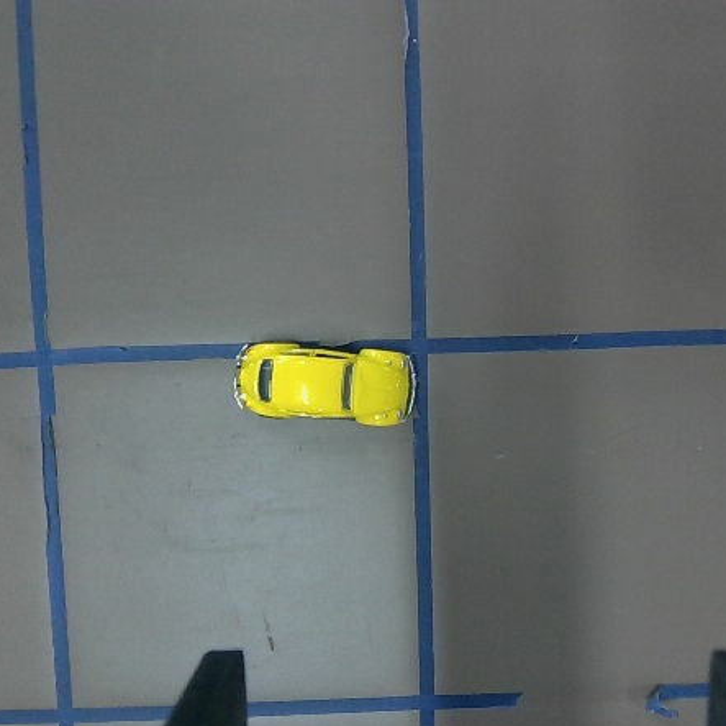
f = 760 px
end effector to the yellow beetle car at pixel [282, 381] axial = 30.3 centimetres
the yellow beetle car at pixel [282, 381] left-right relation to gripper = Left
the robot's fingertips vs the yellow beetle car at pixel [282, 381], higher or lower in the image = Lower
